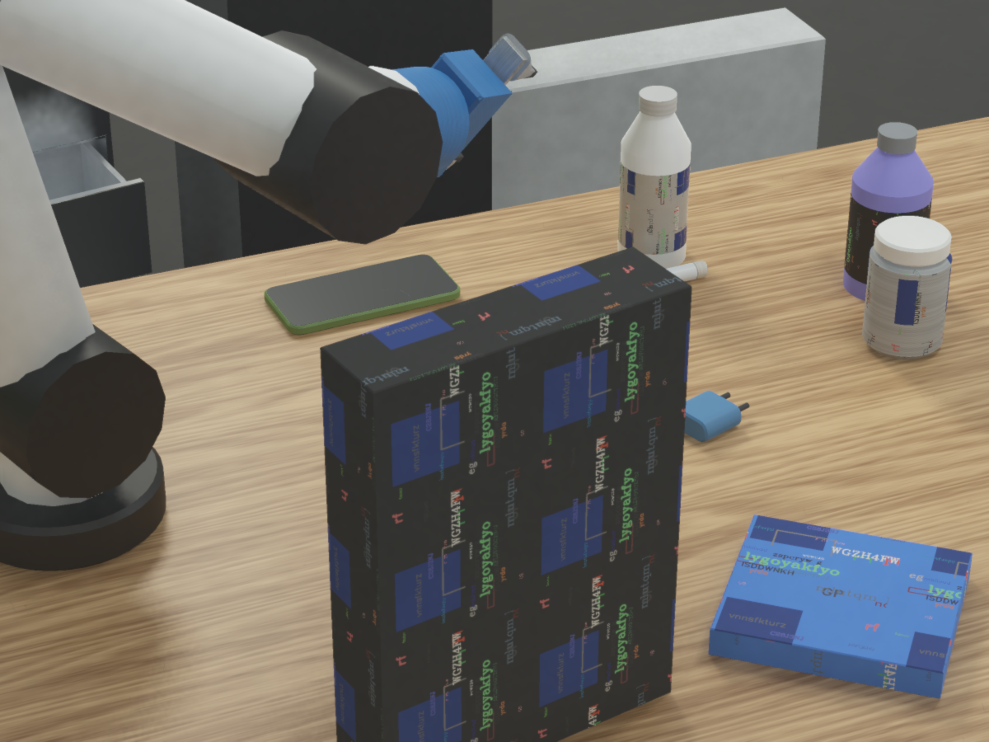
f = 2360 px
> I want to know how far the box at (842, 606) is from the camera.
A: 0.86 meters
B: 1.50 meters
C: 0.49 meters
B
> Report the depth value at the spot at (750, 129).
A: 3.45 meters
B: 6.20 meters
A
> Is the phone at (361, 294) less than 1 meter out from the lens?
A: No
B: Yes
A
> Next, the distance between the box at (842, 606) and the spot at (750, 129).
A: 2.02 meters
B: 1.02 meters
A
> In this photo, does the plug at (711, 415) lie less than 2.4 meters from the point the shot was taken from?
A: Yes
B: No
A
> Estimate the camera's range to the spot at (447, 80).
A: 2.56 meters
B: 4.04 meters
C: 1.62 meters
C
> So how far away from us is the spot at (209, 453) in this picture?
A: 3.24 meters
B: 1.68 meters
B
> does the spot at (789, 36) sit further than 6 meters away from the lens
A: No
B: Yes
A
